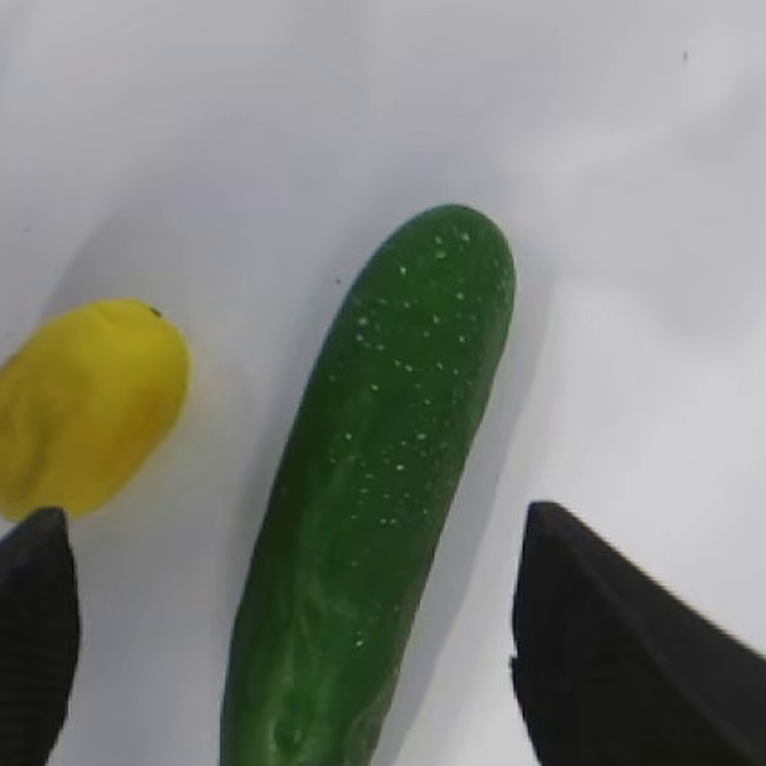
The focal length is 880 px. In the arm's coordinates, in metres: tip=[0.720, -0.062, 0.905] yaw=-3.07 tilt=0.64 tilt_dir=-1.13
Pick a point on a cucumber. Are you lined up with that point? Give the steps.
Cucumber: at (395, 395)
Going straight down, the gripper lands at: (376, 550)
Gap right in the image ≈ 0.004 m
Gap up in the image ≈ 0.035 m
Image right, in the arm's axes = (cos(yaw), sin(yaw)) = (cos(-3.07), sin(-3.07)) = (-0.997, -0.072)
Image up, in the arm's axes = (-sin(yaw), cos(yaw)) = (0.072, -0.997)
Move = gap right × image right + gap up × image up = 0.004 × (-0.997, -0.072) + 0.035 × (0.072, -0.997) = (-0.001, -0.035) m
Goal = tip + move = (0.720, -0.062) + (-0.001, -0.035) = (0.719, -0.097) m
Distance to move = √((-0.001)² + (-0.035)²) = 0.035 m
Lined up (within 0.02 m)? 0.035 ≥ 0.02, so no
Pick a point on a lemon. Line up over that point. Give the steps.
Lemon: at (87, 399)
Going straight down, the gripper lands at: (376, 550)
Gap right in the image ≈ -0.074 m
Gap up in the image ≈ 0.038 m
Image right, in the arm's axes = (cos(yaw), sin(yaw)) = (cos(-3.07), sin(-3.07)) = (-0.997, -0.072)
Image up, in the arm's axes = (-sin(yaw), cos(yaw)) = (0.072, -0.997)
Move = gap right × image right + gap up × image up = -0.074 × (-0.997, -0.072) + 0.038 × (0.072, -0.997) = (0.077, -0.033) m
Goal = tip + move = (0.720, -0.062) + (0.077, -0.033) = (0.797, -0.095) m
Distance to move = √(0.077² + (-0.033)²) = 0.084 m
Lined up already (within 0.02 m)? 0.084 ≥ 0.02, so no
